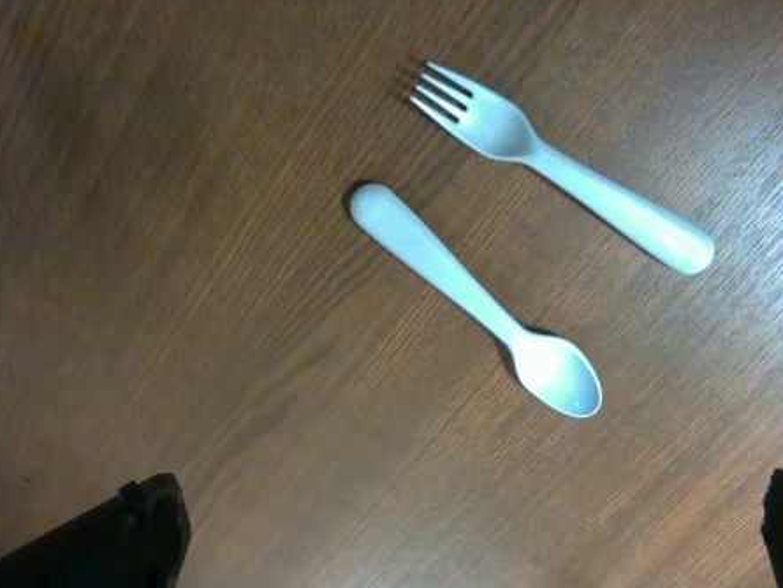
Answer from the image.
### What left-right and up-down translation of the end effector aligns it with the pale fork at (484, 120), leaving depth alone in centimetres? Answer in JSON. Count right and up as positive.
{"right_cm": 0.9, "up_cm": 3.8}

### how far till the fingertips are even with the pale fork at (484, 120)
Measure in centimetres. Answer in JSON.
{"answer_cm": 18.9}

